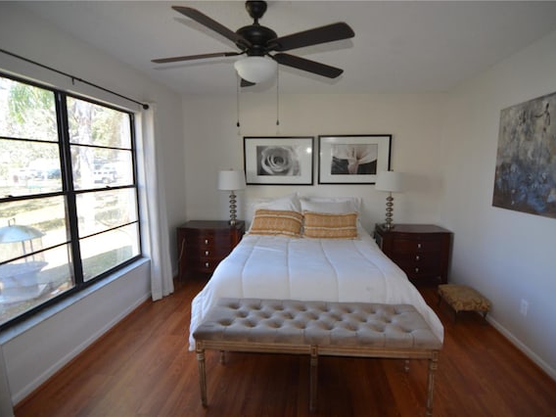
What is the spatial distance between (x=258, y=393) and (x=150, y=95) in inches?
119

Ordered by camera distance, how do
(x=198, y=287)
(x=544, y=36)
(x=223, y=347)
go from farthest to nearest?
(x=198, y=287), (x=544, y=36), (x=223, y=347)

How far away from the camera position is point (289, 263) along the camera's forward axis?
7.48ft

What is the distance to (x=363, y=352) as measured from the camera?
156 centimetres

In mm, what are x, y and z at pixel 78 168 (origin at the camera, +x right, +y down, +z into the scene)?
(-1627, -325, 2358)

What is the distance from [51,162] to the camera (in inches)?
83.1

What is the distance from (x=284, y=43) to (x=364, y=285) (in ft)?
5.49

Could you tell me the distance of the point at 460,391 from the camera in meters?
1.76

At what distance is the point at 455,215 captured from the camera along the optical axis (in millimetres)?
3248

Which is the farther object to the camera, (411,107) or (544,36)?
(411,107)

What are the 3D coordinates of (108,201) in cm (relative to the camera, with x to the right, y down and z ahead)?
(-160, -7, 271)

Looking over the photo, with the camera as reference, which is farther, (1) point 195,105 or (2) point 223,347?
(1) point 195,105

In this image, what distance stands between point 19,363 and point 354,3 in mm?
3023

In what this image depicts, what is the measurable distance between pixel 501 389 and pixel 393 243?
175 cm

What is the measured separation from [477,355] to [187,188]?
3720 millimetres

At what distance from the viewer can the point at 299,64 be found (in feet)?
5.82

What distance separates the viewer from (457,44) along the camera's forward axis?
2.13 metres

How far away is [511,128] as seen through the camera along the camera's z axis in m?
2.28

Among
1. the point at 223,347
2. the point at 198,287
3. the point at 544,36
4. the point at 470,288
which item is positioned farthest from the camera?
the point at 198,287

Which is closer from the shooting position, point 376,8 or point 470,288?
point 376,8

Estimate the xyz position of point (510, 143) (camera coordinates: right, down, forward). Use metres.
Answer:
(2.00, -0.56, 2.29)

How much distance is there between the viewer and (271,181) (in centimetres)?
385

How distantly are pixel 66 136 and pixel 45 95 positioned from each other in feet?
0.96
